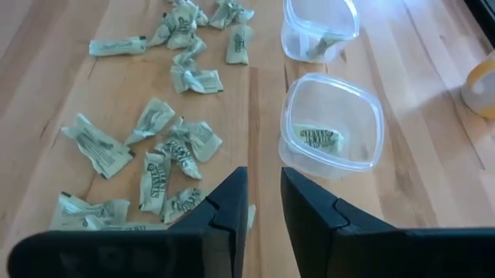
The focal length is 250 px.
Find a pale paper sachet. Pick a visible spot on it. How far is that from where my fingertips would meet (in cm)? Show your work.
Where the fingertips would meet: at (271, 180), depth: about 10.9 cm
Pale paper sachet: at (109, 154), depth: about 21.6 cm
Forward = object depth - fingertip depth = 21.6 - 10.9 = 10.7 cm
Right of the fingertips: about -12.9 cm
Down from the fingertips: about -0.4 cm
Straight-line distance = sqrt(forward^2 + right^2 + down^2) = sqrt(10.7^2 + (-12.9)^2 + (-0.4)^2) = 16.8 cm
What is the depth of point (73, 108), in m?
0.235
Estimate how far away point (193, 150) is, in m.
0.228
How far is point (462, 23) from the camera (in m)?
0.422
